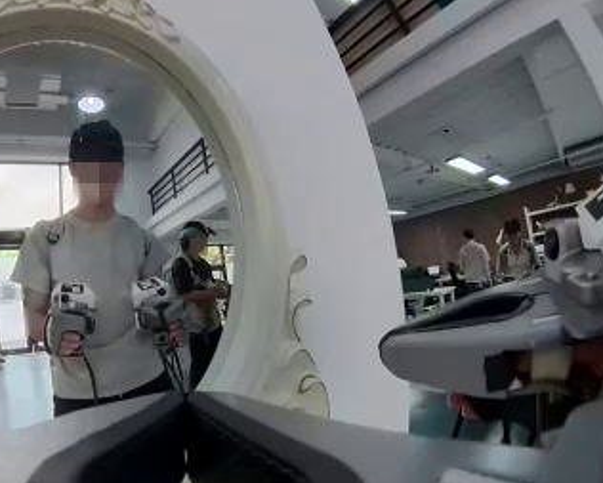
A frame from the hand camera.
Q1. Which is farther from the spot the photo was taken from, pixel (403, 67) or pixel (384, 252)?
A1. Pixel (403, 67)

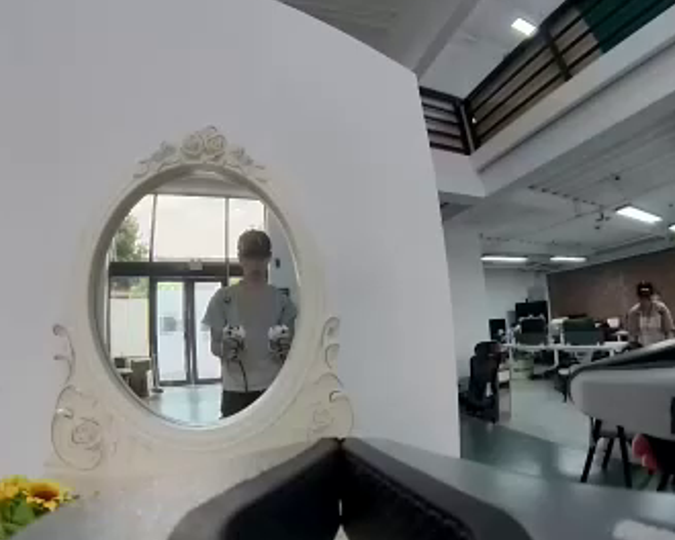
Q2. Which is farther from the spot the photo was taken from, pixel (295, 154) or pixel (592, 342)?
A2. Pixel (592, 342)

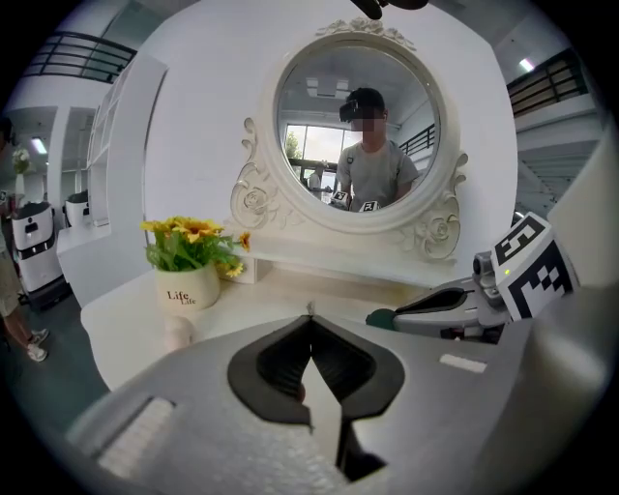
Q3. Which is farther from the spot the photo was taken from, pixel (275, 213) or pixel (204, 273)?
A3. Pixel (275, 213)

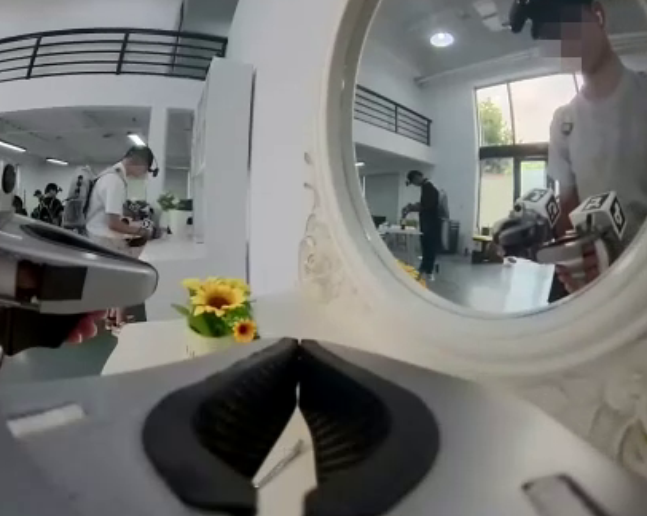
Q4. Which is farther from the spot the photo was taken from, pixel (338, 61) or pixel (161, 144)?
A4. Pixel (161, 144)

